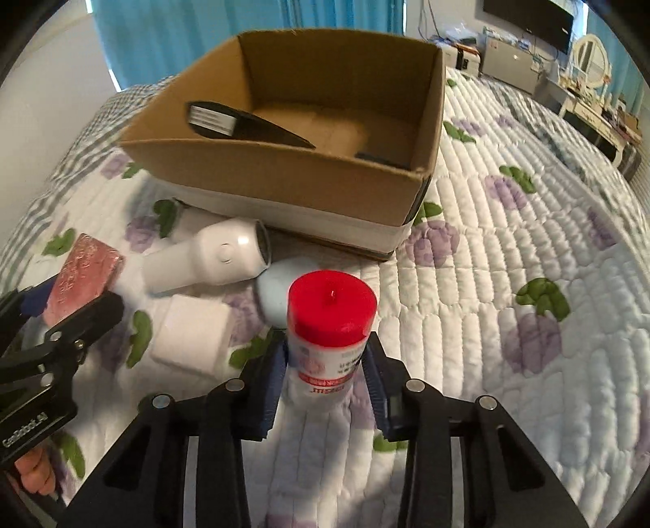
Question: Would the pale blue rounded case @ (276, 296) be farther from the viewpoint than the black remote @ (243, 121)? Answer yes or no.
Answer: yes

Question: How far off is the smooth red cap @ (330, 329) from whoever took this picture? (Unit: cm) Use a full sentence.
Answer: From where the picture was taken, the smooth red cap @ (330, 329) is about 8 centimeters away.

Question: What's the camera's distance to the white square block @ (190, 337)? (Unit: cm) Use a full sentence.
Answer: In camera coordinates, the white square block @ (190, 337) has a depth of 14 centimeters.

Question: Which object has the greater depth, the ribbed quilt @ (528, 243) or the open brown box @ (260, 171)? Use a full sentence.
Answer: Of the ribbed quilt @ (528, 243) and the open brown box @ (260, 171), the one sitting further away is the ribbed quilt.

